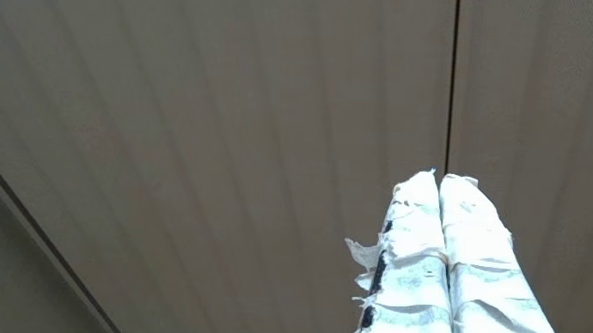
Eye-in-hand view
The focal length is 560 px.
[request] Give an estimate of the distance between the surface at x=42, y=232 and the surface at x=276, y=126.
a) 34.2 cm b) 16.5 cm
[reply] a
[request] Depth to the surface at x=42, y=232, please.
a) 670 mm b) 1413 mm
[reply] a
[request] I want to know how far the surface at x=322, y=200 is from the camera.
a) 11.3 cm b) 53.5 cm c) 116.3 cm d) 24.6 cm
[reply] b
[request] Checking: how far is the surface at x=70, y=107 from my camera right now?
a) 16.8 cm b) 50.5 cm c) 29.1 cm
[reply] b
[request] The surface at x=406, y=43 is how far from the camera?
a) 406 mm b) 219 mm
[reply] a
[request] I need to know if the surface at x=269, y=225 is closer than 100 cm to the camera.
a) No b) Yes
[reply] b
